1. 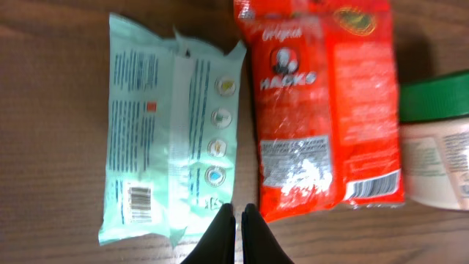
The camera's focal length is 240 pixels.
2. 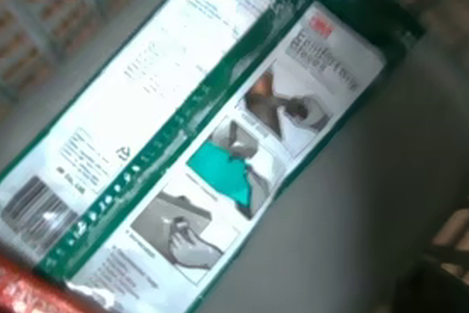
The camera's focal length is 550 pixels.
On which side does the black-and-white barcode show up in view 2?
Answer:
Left
